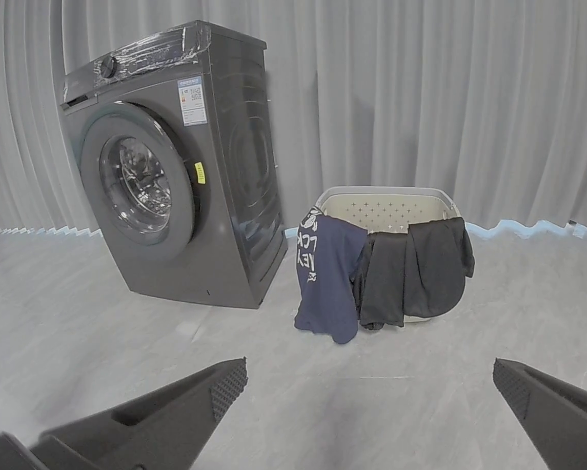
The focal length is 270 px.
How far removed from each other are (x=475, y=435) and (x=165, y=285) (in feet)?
3.444

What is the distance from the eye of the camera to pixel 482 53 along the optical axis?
28.75 inches

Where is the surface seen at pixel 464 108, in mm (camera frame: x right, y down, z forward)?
(664, -524, 862)

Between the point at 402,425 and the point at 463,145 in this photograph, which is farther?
the point at 463,145

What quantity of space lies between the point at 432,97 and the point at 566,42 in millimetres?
668

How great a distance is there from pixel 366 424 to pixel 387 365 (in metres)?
0.175

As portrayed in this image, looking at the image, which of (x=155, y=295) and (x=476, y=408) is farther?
(x=155, y=295)

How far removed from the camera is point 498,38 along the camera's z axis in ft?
2.225

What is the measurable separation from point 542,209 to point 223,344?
1526 mm

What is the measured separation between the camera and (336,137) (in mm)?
1103

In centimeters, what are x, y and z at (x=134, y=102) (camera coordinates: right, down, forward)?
(-43.5, -33.6, 63.6)

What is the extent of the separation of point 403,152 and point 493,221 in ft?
1.892

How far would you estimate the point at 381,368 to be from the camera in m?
0.639

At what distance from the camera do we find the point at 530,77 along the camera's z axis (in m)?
0.703

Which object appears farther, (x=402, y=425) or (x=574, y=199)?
(x=574, y=199)

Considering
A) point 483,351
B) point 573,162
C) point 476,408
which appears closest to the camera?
point 476,408

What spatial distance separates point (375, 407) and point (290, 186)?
0.966m

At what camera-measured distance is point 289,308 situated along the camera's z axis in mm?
903

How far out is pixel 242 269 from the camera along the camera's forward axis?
817mm

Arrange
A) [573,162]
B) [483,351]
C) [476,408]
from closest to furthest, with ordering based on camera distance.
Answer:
1. [476,408]
2. [483,351]
3. [573,162]

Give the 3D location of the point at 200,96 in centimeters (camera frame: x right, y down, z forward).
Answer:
(-22.8, -31.5, 58.5)

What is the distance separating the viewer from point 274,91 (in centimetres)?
103.4

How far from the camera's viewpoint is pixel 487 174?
98.4cm
